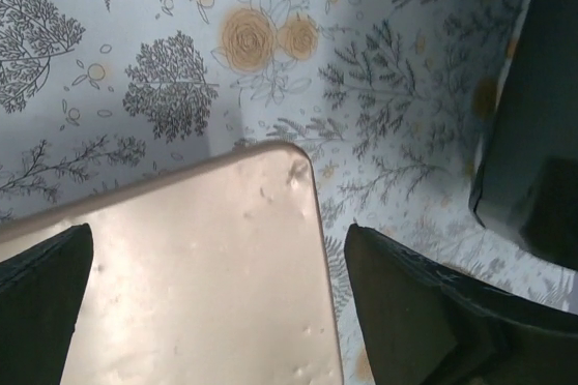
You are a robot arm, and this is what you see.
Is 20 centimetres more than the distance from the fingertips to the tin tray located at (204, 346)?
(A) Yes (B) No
A
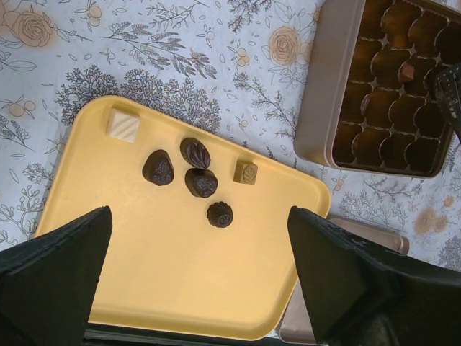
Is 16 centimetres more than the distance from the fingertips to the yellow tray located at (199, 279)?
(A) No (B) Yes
A
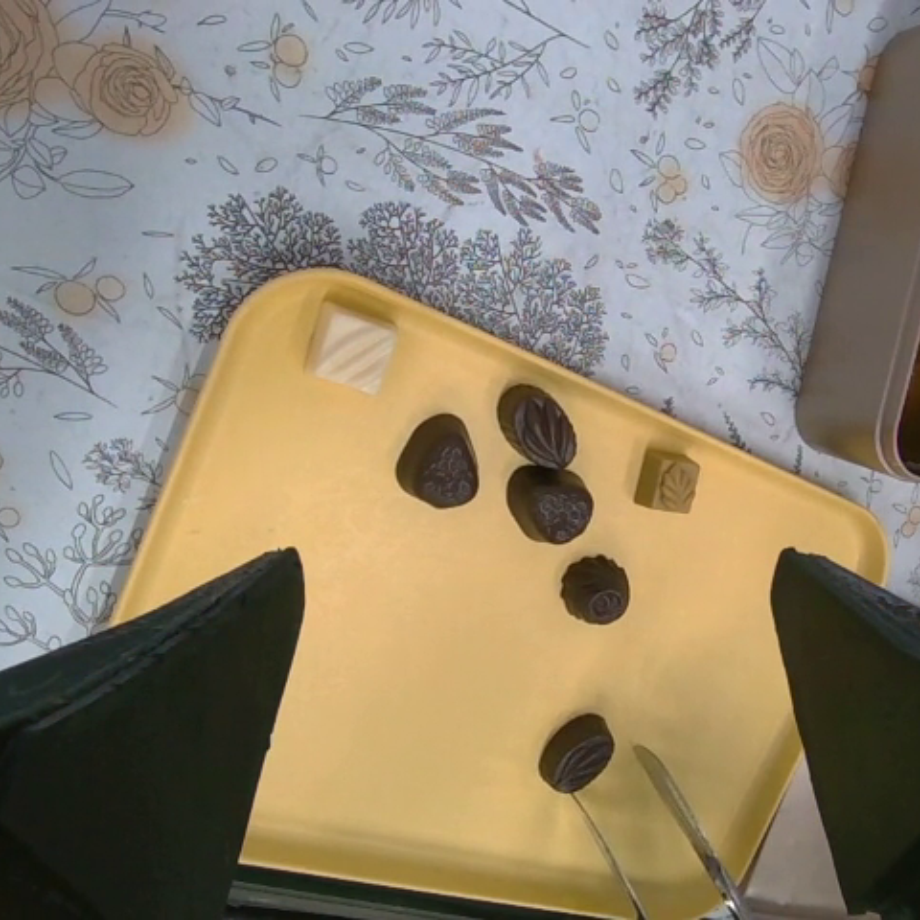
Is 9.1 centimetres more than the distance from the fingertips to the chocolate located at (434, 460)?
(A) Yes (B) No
B
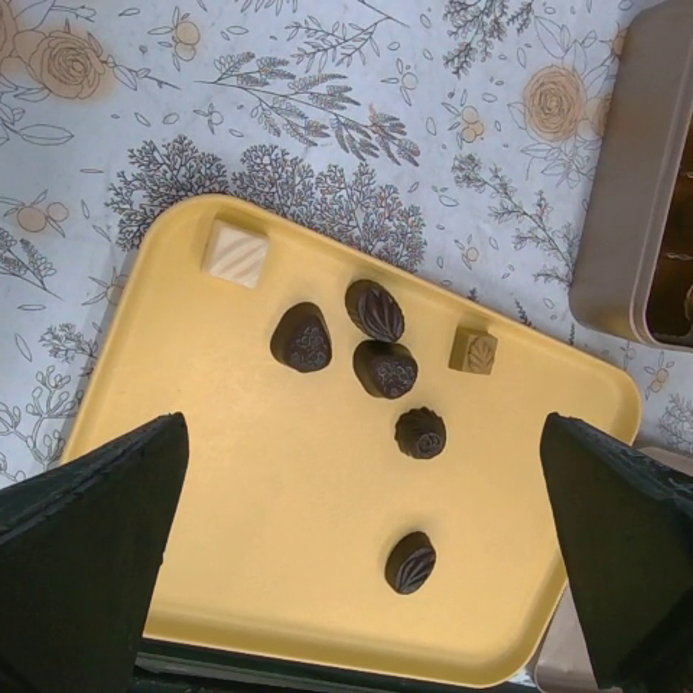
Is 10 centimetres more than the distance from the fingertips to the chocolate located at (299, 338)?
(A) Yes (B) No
B
